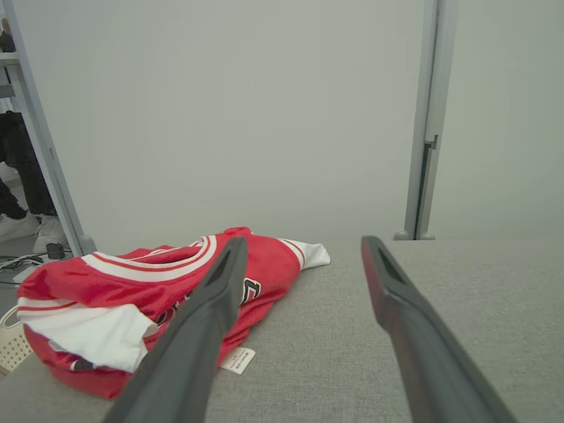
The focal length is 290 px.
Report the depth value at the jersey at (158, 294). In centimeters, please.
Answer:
The depth is 25.7 centimeters.
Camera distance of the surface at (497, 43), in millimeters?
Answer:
I'd say 576 millimeters.
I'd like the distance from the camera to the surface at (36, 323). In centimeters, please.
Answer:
The camera is 23.5 centimeters from the surface at (36, 323).
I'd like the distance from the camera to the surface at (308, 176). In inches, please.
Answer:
Its depth is about 30.0 inches.
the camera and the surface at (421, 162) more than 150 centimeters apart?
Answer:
No
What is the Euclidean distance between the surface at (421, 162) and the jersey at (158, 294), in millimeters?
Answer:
roughly 673 millimeters
